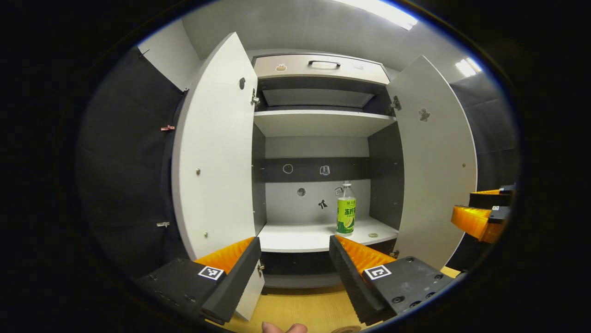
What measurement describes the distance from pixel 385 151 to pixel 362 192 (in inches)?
10.04

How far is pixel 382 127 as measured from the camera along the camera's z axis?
500 millimetres

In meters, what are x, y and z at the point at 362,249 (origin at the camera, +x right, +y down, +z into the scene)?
(0.060, 0.082, 0.102)

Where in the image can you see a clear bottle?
[346,210]

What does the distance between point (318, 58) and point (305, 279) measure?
939 mm

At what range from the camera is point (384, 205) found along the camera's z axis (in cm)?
50.9

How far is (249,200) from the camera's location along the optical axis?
0.353m

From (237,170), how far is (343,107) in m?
0.634

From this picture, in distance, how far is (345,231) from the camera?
1.444ft

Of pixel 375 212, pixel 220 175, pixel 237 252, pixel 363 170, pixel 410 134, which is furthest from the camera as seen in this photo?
pixel 363 170

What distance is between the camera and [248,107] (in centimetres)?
34.9

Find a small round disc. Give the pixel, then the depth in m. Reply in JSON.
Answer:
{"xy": [372, 234], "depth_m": 0.417}

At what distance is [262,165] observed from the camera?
0.609 metres

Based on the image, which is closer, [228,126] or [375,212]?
[228,126]

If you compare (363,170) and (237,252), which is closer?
(237,252)

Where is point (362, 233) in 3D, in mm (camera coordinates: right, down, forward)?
(246, 267, 443)

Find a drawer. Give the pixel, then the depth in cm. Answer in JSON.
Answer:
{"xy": [321, 67], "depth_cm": 40.2}

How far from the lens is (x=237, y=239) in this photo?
0.249m

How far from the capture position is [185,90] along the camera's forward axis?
2.823ft

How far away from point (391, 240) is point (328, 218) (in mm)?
322
